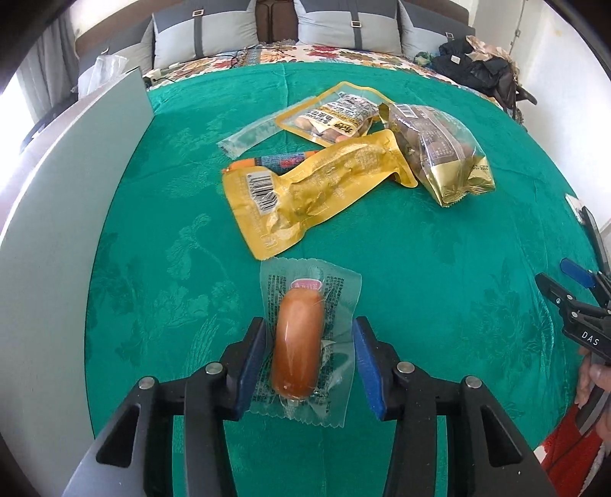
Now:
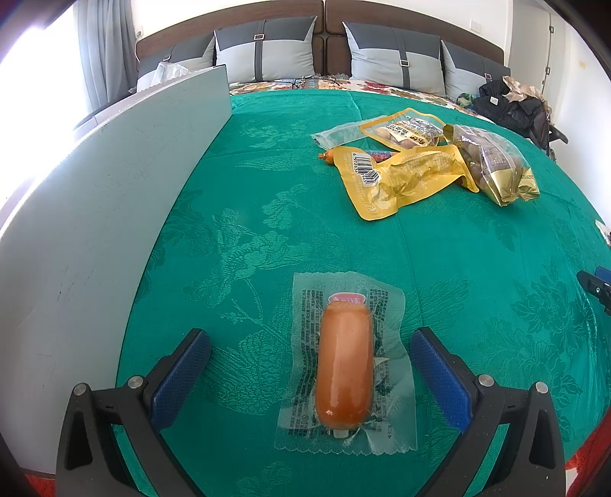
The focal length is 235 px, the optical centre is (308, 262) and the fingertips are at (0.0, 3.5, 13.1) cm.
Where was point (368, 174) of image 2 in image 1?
[267, 196]
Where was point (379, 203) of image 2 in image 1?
[280, 233]
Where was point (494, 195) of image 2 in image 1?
[435, 193]
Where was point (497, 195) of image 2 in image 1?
[438, 194]
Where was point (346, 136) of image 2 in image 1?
[259, 134]
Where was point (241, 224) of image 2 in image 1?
[149, 276]
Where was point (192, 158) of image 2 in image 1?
[107, 194]
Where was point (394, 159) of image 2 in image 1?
[302, 168]
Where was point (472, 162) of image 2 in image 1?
[412, 149]
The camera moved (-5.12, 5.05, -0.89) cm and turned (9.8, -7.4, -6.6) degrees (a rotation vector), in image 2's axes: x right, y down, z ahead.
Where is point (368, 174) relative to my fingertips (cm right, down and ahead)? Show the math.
Same point in image 1: (267, 196)
Lens distortion: too large to triangulate
Estimated depth ≈ 16.8 cm
Right of the camera ≈ 4.6 cm
Down from the camera ≈ -6.8 cm
Offset = (right, down, depth) - fingertips = (4.6, -6.8, 16.8) - (0.0, 3.5, 13.1) = (4.6, -10.3, 3.7) cm
Would closing now pinch that exact spot? no
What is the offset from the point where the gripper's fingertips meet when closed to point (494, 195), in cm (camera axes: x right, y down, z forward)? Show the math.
Same point in image 1: (435, 193)
Lens distortion: too large to triangulate
Estimated depth ≈ 17.0 cm
Right of the camera ≈ 18.2 cm
Down from the camera ≈ -6.6 cm
Offset = (right, down, depth) - fingertips = (18.2, -6.6, 17.0) - (0.0, 3.5, 13.1) = (18.2, -10.1, 3.9) cm
Would closing now pinch that exact spot? no
